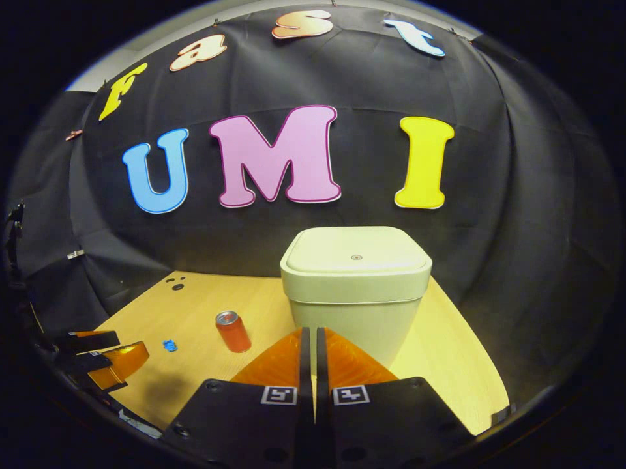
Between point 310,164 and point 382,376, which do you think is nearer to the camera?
point 382,376

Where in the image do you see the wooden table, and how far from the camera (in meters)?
(193, 312), 0.559 meters

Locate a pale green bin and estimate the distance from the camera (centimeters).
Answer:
(355, 306), 24.1 centimeters

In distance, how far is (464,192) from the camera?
0.496 meters

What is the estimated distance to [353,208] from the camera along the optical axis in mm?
568

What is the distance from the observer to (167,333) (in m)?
0.439

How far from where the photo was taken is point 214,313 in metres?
0.563

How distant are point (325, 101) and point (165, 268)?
1.011 m

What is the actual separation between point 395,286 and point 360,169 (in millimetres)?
391

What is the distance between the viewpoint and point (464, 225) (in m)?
0.546

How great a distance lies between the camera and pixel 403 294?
22.7cm

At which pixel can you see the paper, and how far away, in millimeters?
(170, 345), 388 millimeters

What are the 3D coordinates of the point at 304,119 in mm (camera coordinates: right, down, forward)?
(-20, -332, 459)

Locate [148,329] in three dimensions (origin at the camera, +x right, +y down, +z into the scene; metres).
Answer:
(-0.519, 0.335, 0.437)

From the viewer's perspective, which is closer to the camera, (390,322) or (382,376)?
(382,376)

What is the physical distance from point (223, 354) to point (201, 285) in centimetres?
42.6

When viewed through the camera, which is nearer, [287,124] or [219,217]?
[287,124]

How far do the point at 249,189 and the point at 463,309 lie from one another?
95.6cm

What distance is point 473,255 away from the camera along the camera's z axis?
0.583 metres

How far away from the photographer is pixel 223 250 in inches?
27.81

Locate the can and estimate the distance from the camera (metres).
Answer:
(233, 331), 0.376 metres
